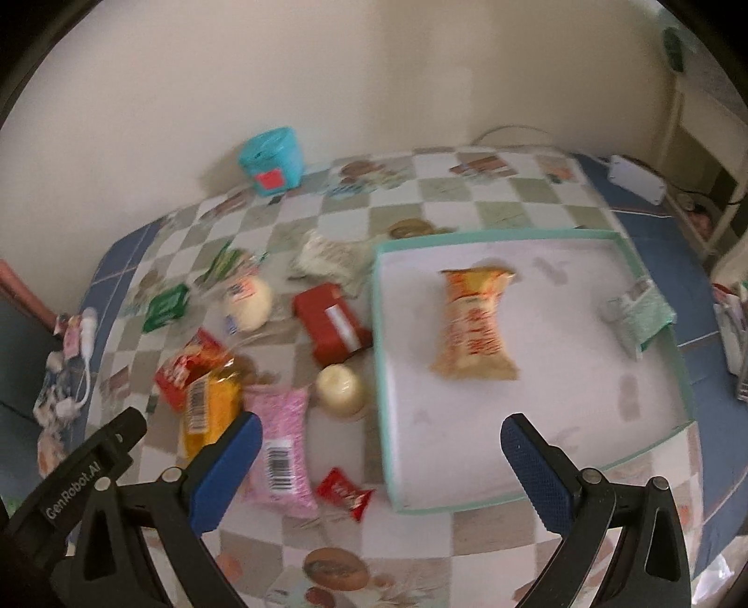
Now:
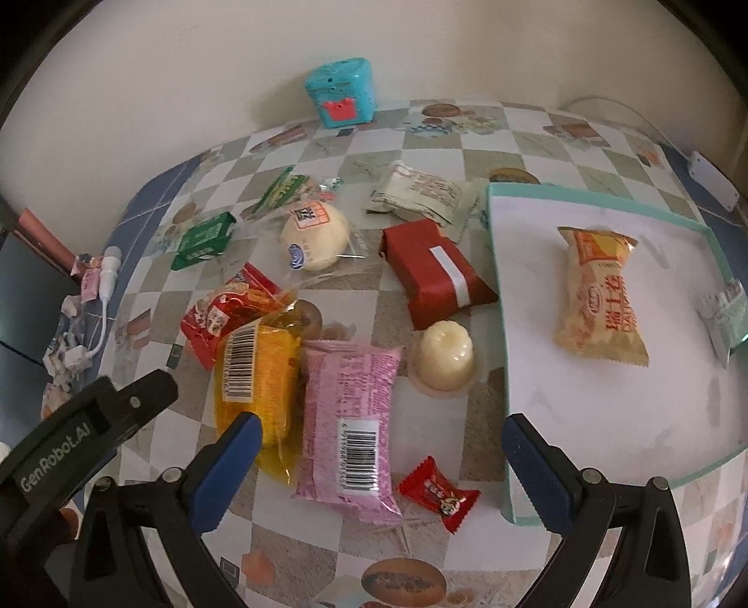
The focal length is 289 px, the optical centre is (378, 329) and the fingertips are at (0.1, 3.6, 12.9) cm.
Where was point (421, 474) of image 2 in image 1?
[331, 479]
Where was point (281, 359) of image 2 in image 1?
[226, 400]
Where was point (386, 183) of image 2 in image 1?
[299, 254]
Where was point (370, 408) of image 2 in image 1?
[284, 431]
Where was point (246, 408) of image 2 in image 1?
[203, 437]
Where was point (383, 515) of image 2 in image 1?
[304, 510]
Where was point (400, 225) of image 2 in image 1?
[306, 291]
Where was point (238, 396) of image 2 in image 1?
[198, 429]
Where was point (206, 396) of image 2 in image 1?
[178, 432]
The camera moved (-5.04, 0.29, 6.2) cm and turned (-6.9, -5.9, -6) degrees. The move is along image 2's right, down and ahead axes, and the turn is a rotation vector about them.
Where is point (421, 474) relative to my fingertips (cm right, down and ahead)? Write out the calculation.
In image 1: (331, 479)
Lens distortion: too large to triangulate
Estimated depth ≈ 14.8 cm
Right of the camera ≈ 2.4 cm
Down from the camera ≈ 8.3 cm
Offset = (right, down, depth) - fingertips = (2.4, 8.3, 14.8) - (0.1, 3.6, 12.9) = (2.3, 4.7, 1.9) cm
If I closed now, would that point be between the fingertips? no
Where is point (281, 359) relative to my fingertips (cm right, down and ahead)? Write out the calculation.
In image 1: (226, 400)
Lens distortion: too large to triangulate
Estimated depth ≈ 16.2 cm
Right of the camera ≈ -5.7 cm
Down from the camera ≈ 1.8 cm
Offset = (right, down, depth) - fingertips = (-5.7, 1.8, 16.2) - (0.1, 3.6, 12.9) = (-5.8, -1.8, 3.3) cm
If I closed now, would that point be between the fingertips? no
